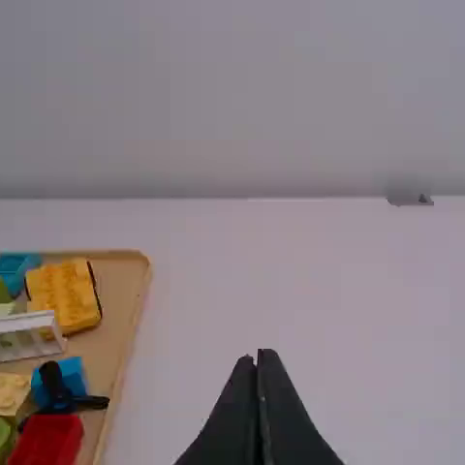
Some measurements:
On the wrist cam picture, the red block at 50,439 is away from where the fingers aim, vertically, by 147 millimeters down.
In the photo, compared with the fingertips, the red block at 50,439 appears lower.
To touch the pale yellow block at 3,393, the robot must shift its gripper 181 millimeters to the left, 146 millimeters down and 121 millimeters forward.
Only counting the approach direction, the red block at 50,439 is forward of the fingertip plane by 86 millimeters.
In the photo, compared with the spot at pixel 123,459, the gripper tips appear higher.
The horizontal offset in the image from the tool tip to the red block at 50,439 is 131 millimeters to the left.
